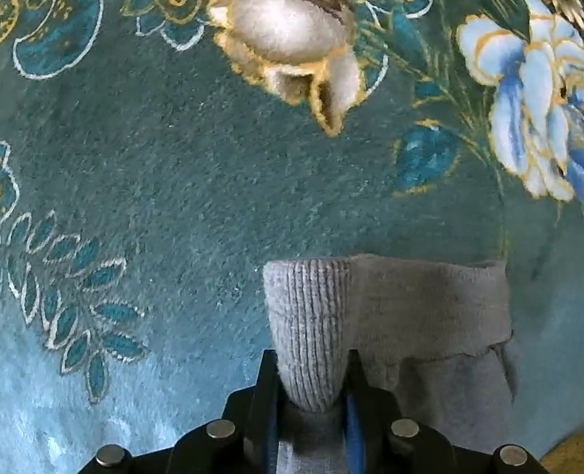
Q: distance between the spot at pixel 103,195 and the spot at pixel 20,116 (cm)? Roughly is fine. Just the number.
7

please estimate depth for the spot at pixel 93,117
Answer in cm. Roughly is fine. Just the number.
15

Distance from camera to the spot at pixel 551,49 minus distance to the spot at pixel 284,6: what is it (cm)? Roughly is fine. Just the number.
4

